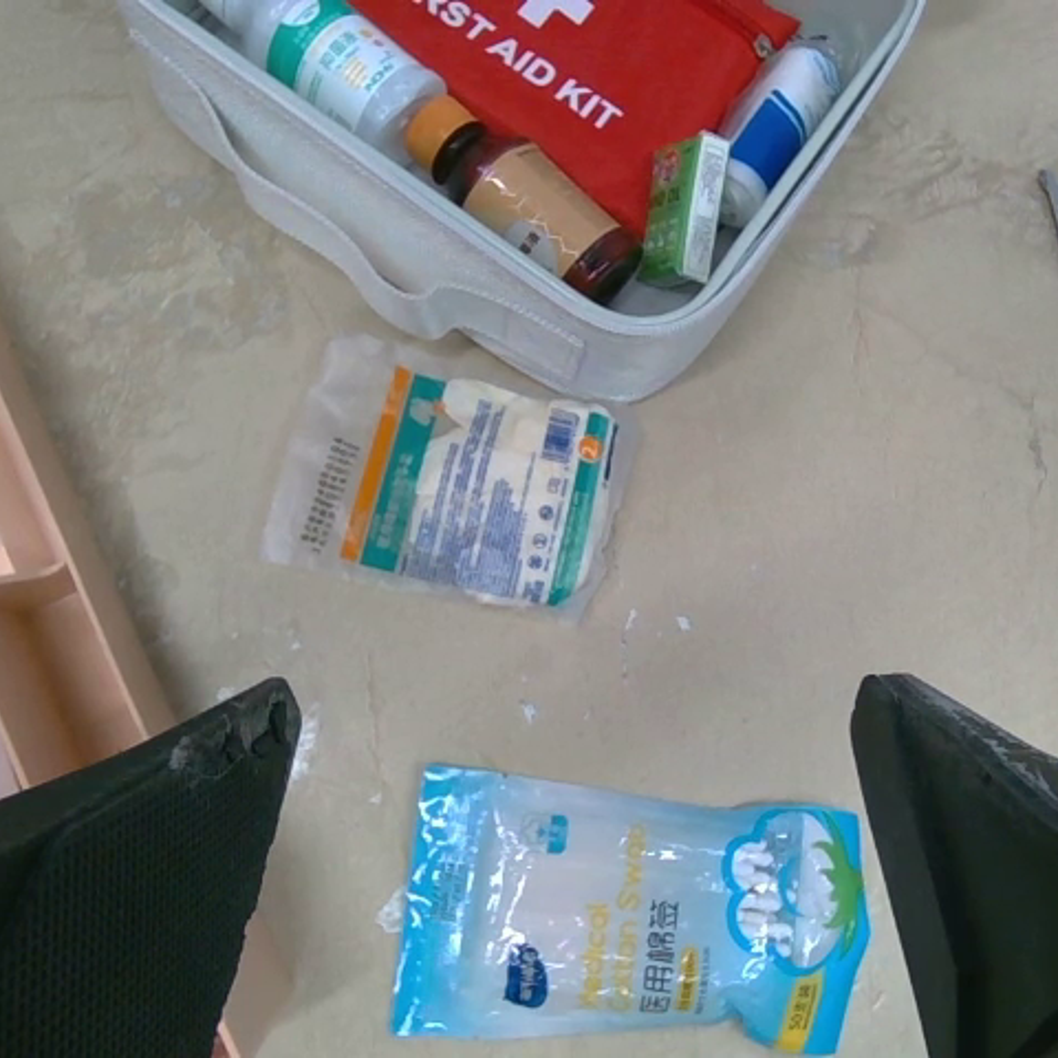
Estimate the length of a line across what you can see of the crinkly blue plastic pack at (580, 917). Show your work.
Actual size ~ 17.2 cm
Edges: (408, 898), (862, 948)
Size in the image = sqrt((862 - 408)**2 + (948 - 898)**2) = 457 px
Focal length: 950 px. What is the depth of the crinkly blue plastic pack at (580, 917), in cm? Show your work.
Depth = focal length * actual size / size in the image = 950 * 17.2 / 457 = 35.8 cm
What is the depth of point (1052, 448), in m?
0.439
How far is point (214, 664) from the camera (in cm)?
34.8
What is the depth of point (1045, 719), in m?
0.410
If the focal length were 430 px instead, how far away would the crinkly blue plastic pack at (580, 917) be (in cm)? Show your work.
Depth = focal length * actual size / size in the image = 430 * 17.2 / 457 = 16.2 cm
